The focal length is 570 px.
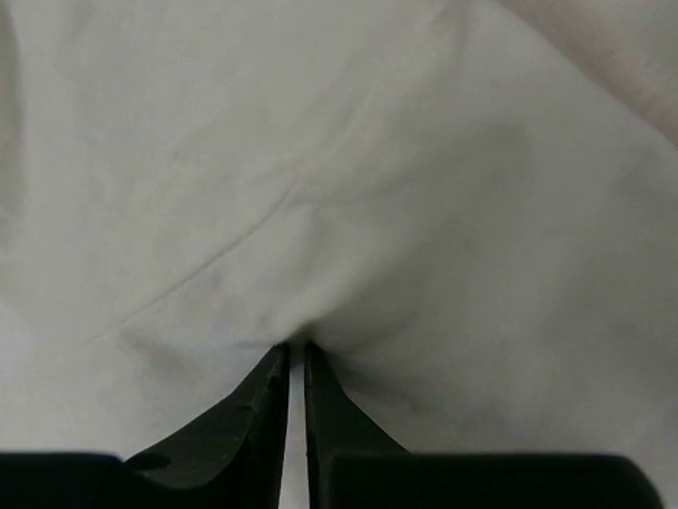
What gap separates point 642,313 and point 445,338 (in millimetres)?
41

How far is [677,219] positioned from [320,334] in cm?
8.1

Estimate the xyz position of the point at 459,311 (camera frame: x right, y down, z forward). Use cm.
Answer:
(2.7, 1.3, 12.9)

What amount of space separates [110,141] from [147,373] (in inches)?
2.75

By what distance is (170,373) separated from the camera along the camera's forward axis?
0.168 m

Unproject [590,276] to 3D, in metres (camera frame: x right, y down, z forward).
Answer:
(0.052, 0.005, 0.119)

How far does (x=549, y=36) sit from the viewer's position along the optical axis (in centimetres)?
10.9

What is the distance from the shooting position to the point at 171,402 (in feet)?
0.563

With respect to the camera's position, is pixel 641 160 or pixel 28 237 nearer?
pixel 641 160

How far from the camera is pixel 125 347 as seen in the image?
0.565 ft

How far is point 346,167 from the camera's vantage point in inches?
5.00

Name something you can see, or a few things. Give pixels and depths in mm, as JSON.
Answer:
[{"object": "cloth", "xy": [320, 174], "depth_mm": 131}]

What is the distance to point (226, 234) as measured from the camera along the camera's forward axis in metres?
0.146

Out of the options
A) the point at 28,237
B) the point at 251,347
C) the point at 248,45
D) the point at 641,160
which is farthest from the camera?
the point at 28,237

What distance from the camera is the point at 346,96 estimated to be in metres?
0.125

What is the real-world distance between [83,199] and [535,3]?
0.128 metres

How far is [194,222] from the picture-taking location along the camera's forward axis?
149 mm

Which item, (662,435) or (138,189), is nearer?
(662,435)
